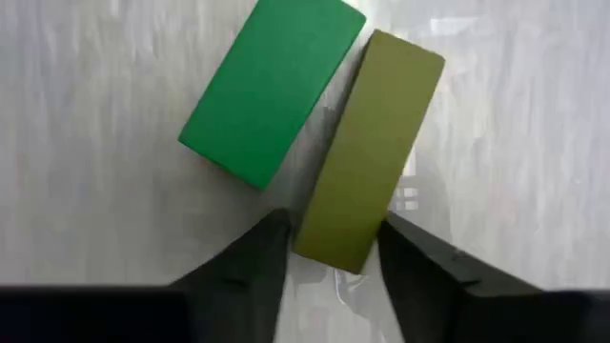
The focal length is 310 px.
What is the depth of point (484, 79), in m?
0.105
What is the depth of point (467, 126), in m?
0.106
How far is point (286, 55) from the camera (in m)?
0.081
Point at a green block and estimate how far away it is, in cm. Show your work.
Position in the image: (299, 32)
Edges: (227, 52), (314, 104)
Apparent size = √((314 - 227)² + (104 - 52)²) = 101 px
Real size ≈ 2.6 cm
Depth = focal length × real size / apparent size = 310 × 2.6 / 101 = 8.0 cm
